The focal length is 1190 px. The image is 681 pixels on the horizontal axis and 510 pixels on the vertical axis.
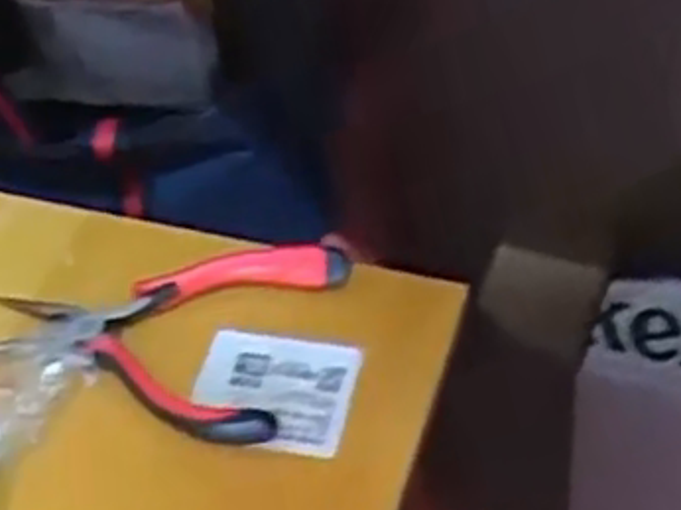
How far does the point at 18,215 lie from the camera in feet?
1.732

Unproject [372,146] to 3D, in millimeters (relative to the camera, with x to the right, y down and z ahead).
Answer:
(25, -83, 904)

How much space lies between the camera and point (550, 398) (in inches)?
35.98

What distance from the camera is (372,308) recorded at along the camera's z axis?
0.479 meters

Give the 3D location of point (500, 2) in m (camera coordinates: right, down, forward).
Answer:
(0.114, -0.179, 0.834)

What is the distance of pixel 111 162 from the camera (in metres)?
0.698

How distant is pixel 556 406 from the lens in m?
0.923

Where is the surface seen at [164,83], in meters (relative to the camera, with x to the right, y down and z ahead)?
(-0.122, -0.118, 0.818)

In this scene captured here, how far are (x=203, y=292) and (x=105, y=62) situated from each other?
37.7 centimetres

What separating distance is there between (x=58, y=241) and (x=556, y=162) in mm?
562

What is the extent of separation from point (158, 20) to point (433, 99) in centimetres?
22.5

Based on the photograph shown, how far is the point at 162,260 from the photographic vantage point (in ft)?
1.693

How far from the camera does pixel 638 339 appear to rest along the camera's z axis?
75.1 centimetres

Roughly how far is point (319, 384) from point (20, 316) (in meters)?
0.125

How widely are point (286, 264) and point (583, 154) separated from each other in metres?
0.571

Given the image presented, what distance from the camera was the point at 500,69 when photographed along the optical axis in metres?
0.894

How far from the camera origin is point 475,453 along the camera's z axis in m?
0.916
